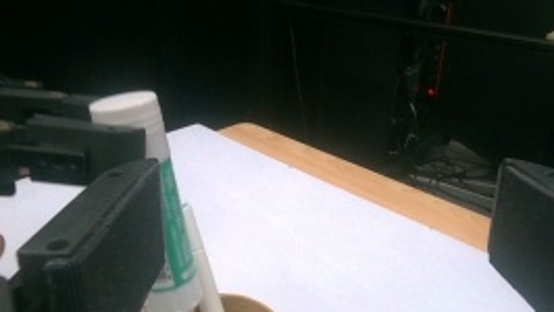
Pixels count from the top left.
**Question:** Between the spot at pixel column 525, row 154 and the spot at pixel column 69, row 44, what's the distance, in meters? Round it.
**Answer:** 1.6 metres.

**Question:** Tell me the distance from the viewpoint to the spot at pixel column 69, row 44. Give it in meters. Round it.
**Answer:** 1.2 metres.

**Question:** How much farther than the spot at pixel column 242, row 215 is the spot at pixel column 107, row 61 from the camera, in meters? Round it.
**Answer:** 0.8 metres.

**Question:** Distance of the spot at pixel column 525, row 154 from the lens, in meters? Round it.
**Answer:** 1.7 metres.

**Question:** Please compare the spot at pixel column 238, row 310 and the spot at pixel column 363, row 146 and say which is nearer to the camera.
**Answer:** The spot at pixel column 238, row 310.

**Question:** Report the point-to-point distance between the spot at pixel column 363, row 146 and the spot at pixel column 107, row 61. Give it in meters. Round it.
**Answer:** 0.9 metres.

**Question:** the spot at pixel column 486, row 302 further than 0.2 metres from cam
**Answer:** Yep.

